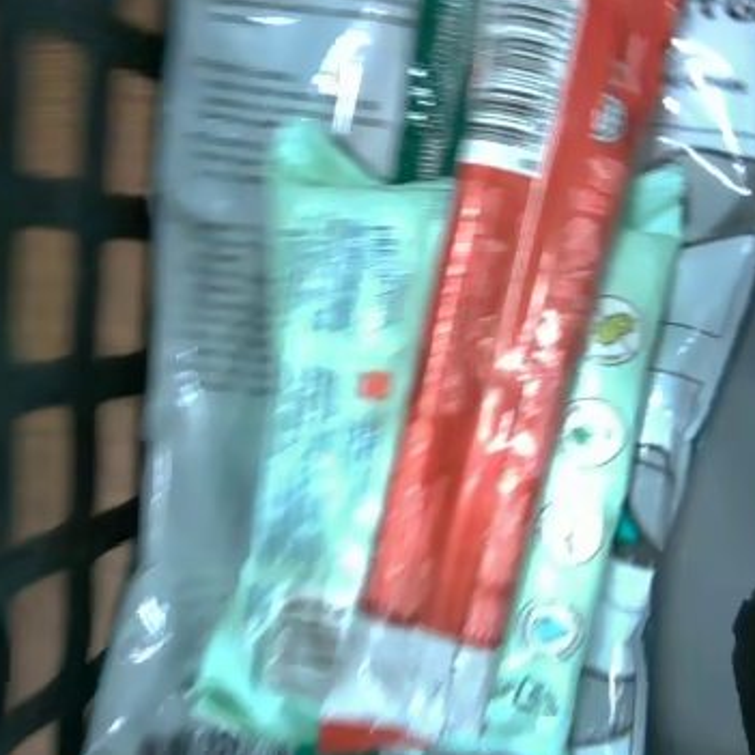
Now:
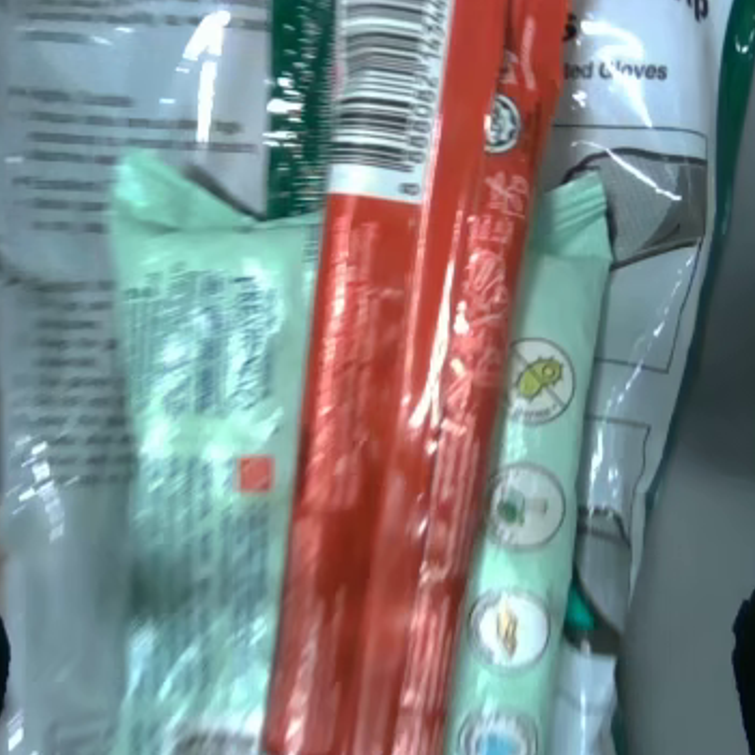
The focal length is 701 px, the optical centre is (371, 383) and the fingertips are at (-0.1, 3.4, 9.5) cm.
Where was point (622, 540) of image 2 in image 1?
[668, 475]
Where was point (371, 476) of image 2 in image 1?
[472, 392]
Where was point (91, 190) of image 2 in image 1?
[249, 148]
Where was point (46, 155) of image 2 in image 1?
[215, 116]
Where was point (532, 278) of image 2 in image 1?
[616, 247]
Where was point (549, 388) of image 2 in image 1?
[622, 337]
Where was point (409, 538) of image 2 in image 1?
[498, 445]
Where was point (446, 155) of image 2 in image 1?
[560, 140]
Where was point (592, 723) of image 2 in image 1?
[628, 623]
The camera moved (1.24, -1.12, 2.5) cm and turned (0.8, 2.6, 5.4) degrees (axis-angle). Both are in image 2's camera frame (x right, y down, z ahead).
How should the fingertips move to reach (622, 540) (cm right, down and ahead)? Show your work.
Match in image 1: (668, 475)
Lens distortion: small
Without the rotation = (668, 475) rotated by (-0.8, -2.6, -5.4) degrees = (639, 457)
Parallax in y = 457 - 540 = -83 px
Pixels from centre = 457 - 383 = 74 px
Depth = (focal length × move down - pixels from centre × move ahead) / parallax = (701 × (-1.12) - 74 × 2.5) / (-83) = (-785.12 - 185) / (-83) = -970.12 / (-83) = 11.7 cm
Right of the camera = (x - centre x) × depth / focal length = (622 - 371) × 11.7 / 701 = 4.2 cm
Down from the camera = (y - centre y) × depth / focal length = (540 - 383) × 11.7 / 701 = 2.6 cm
Offset = (right, down, depth) - fingertips = (4.2, 2.6, 11.7) - (-0.1, 3.4, 9.5) = (4.3, -0.8, 2.2) cm
Between the fingers? no
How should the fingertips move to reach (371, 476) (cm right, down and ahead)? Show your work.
Match in image 1: (472, 392)
Lens distortion: small
Without the rotation = (472, 392) rotated by (-0.8, -2.6, -5.4) degrees = (441, 394)
Parallax in y = 394 - 476 = -82 px
Pixels from centre = 394 - 383 = 11 px
Depth = (focal length × move down - pixels from centre × move ahead) / parallax = (701 × (-1.12) - 11 × 2.5) / (-82) = (-785.12 - 27.5) / (-82) = -812.62 / (-82) = 9.9 cm
Right of the camera = (x - centre x) × depth / focal length = (371 - 371) × 9.9 / 701 = 0.0 cm
Down from the camera = (y - centre y) × depth / focal length = (476 - 383) × 9.9 / 701 = 1.3 cm
Offset = (right, down, depth) - fingertips = (0.0, 1.3, 9.9) - (-0.1, 3.4, 9.5) = (0.1, -2.1, 0.4) cm
Between the fingers? maybe
